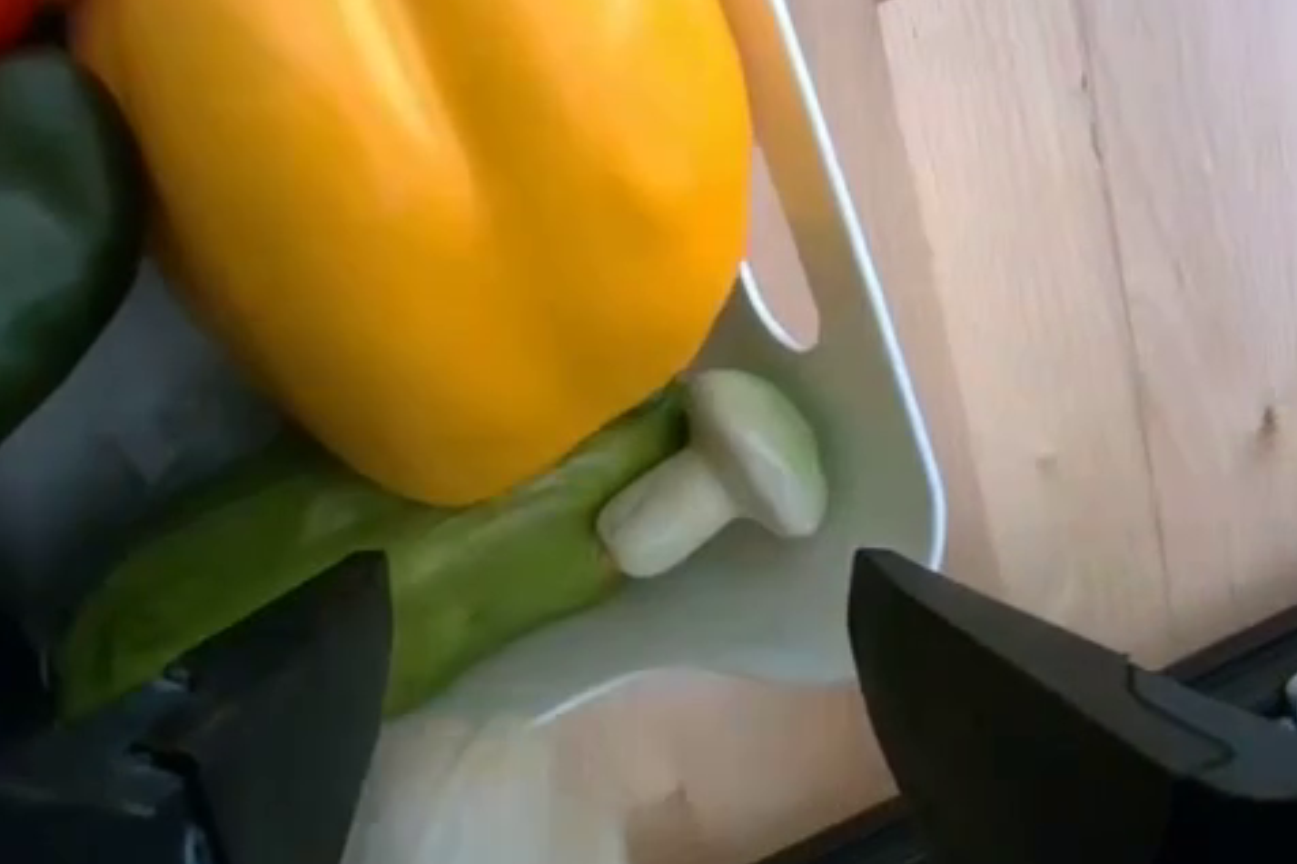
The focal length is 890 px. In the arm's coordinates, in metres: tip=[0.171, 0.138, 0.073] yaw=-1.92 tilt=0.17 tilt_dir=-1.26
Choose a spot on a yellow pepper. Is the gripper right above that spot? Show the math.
Yellow pepper: at (442, 124)
Going straight down, the gripper lands at: (598, 516)
Offset right in the picture ≈ -0.023 m
Offset up in the picture ≈ 0.053 m
Picture right, in the arm's axes = (cos(yaw), sin(yaw)) = (cos(-1.92), sin(-1.92)) = (-0.342, -0.940)
Picture up, in the arm's axes = (-sin(yaw), cos(yaw)) = (0.940, -0.342)
Move = offset right × picture right + offset up × picture up = -0.023 × (-0.342, -0.940) + 0.053 × (0.940, -0.342) = (0.058, 0.003) m
New position = tip + move = (0.171, 0.138) + (0.058, 0.003) = (0.229, 0.141) m
Distance to move = √(0.058² + 0.003²) = 0.058 m
Lined up (within 0.02 m)? 0.058 ≥ 0.02, so no
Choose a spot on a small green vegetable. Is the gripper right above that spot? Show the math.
Small green vegetable: at (497, 562)
Going straight down, the gripper lands at: (598, 516)
Offset right in the picture ≈ -0.015 m
Offset up in the picture ≈ -0.008 m
Picture right, in the arm's axes = (cos(yaw), sin(yaw)) = (cos(-1.92), sin(-1.92)) = (-0.342, -0.940)
Picture up, in the arm's axes = (-sin(yaw), cos(yaw)) = (0.940, -0.342)
Move = offset right × picture right + offset up × picture up = -0.015 × (-0.342, -0.940) + (-0.008) × (0.940, -0.342) = (-0.002, 0.017) m
New position = tip + move = (0.171, 0.138) + (-0.002, 0.017) = (0.169, 0.155) m
Distance to move = √((-0.002)² + 0.017²) = 0.017 m
Lined up (within 0.02 m)? 0.017 < 0.02, so yes
